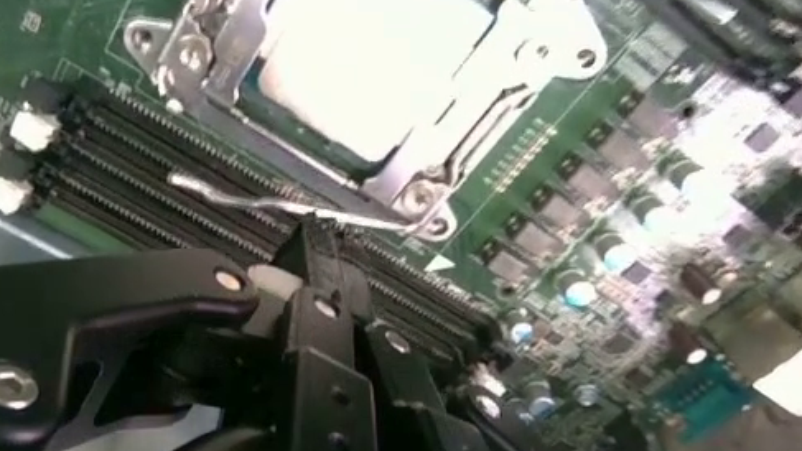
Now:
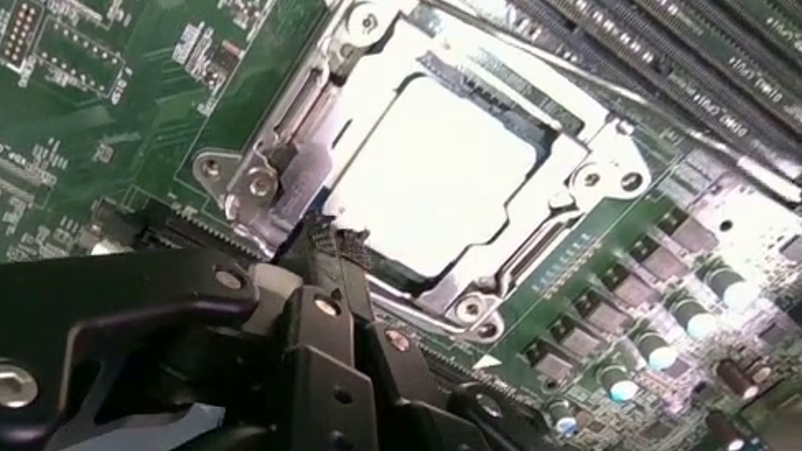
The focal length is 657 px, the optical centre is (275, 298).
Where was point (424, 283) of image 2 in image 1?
[368, 170]
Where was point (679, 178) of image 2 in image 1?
[637, 56]
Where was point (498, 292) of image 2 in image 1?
[447, 181]
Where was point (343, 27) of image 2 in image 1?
out of view
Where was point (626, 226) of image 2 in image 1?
[582, 110]
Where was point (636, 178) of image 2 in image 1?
[591, 56]
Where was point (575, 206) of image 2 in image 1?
[526, 86]
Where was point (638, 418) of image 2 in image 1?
[598, 330]
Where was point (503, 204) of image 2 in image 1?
[449, 77]
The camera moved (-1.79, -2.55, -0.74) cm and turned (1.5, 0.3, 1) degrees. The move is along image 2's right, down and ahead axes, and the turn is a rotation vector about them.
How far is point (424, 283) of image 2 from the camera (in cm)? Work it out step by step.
Same point in image 1: (368, 170)
Lens distortion: small
Corrected for the turn = (368, 170) rotated by (-1.5, -0.3, -1) degrees = (362, 186)
Shift in y = 186 - 283 = -97 px
Pixels from centre = 186 - 298 = -112 px
Depth = (focal length · move down - pixels from centre · move ahead) / shift = (657 · (-2.55) - (-112) · (-0.74)) / (-97) = (-1675.35 - 82.88) / (-97) = -1758.23 / (-97) = 18.1 cm
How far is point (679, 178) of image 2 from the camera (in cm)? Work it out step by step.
Same point in image 1: (637, 56)
Lens distortion: small
Corrected for the turn = (637, 56) rotated by (-1.5, -0.3, -1) degrees = (625, 70)
Shift in y = 70 - 178 = -108 px
Pixels from centre = 70 - 298 = -228 px
Depth = (focal length · move down - pixels from centre · move ahead) / shift = (657 · (-2.55) - (-228) · (-0.74)) / (-108) = (-1675.35 - 168.72) / (-108) = -1844.07 / (-108) = 17.1 cm
